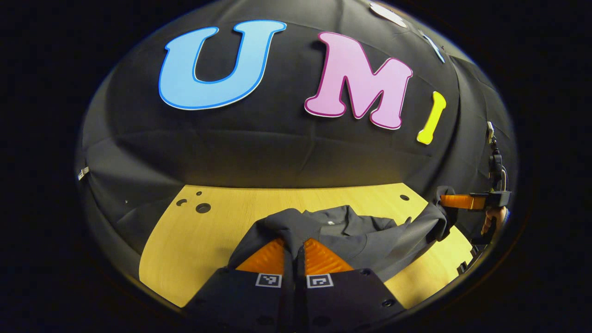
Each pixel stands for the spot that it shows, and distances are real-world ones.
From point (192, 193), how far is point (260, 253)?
0.524 m

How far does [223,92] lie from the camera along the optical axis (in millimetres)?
281

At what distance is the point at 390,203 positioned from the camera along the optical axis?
1.714ft

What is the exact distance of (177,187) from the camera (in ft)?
1.534

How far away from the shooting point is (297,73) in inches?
11.46

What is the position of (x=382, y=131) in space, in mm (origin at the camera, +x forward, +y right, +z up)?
(419, 293, 145)

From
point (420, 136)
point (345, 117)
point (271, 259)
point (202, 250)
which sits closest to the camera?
point (271, 259)

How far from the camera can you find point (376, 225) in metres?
0.395

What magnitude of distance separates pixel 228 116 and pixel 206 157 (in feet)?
0.571

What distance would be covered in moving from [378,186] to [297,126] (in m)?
0.516

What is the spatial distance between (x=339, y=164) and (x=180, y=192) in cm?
62.7

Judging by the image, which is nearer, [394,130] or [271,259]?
[271,259]

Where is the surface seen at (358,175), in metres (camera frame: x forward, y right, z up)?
(0.554, 0.252, -0.028)

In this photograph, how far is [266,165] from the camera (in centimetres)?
46.4

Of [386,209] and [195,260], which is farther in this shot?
[386,209]

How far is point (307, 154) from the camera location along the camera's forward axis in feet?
1.502

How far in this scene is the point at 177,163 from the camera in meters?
0.393

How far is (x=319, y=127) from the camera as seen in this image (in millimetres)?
396

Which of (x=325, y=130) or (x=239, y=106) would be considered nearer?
(x=239, y=106)

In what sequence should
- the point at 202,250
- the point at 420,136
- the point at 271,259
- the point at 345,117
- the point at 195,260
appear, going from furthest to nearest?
the point at 420,136 → the point at 345,117 → the point at 202,250 → the point at 195,260 → the point at 271,259

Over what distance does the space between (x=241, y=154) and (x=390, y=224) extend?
543 millimetres

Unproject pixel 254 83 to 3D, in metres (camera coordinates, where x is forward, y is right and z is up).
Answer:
(0.288, -0.098, 0.232)

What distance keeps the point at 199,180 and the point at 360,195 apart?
2.097 feet
